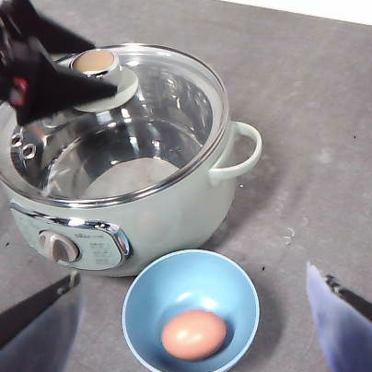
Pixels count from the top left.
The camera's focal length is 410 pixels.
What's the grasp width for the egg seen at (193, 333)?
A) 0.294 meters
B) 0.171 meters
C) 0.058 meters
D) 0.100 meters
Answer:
C
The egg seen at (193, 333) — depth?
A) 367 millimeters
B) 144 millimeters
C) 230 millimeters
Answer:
A
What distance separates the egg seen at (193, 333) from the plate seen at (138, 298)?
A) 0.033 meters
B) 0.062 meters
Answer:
B
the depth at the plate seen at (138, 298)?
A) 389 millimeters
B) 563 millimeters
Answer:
A
